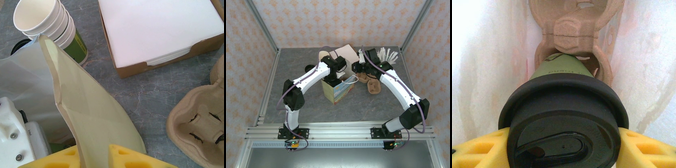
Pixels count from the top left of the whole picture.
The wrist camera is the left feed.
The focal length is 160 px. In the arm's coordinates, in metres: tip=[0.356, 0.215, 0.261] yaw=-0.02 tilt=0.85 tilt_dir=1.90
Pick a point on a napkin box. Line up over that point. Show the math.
Napkin box: at (159, 24)
Where the gripper would land: (96, 151)
Error right in the image ≈ 0.061 m
Error up in the image ≈ 0.232 m
Image right, in the arm's axes = (cos(yaw), sin(yaw)) = (cos(-0.02), sin(-0.02)) = (1.000, -0.020)
Image up, in the arm's axes = (-sin(yaw), cos(yaw)) = (0.020, 1.000)
Move = error right × image right + error up × image up = 0.061 × (1.000, -0.020) + 0.232 × (0.020, 1.000) = (0.066, 0.231) m
New position = tip + move = (0.356, 0.215) + (0.066, 0.231) = (0.422, 0.446) m
Length of the move = √(0.066² + 0.231²) = 0.240 m
Already lined up (within 0.02 m)? 0.240 ≥ 0.02, so no
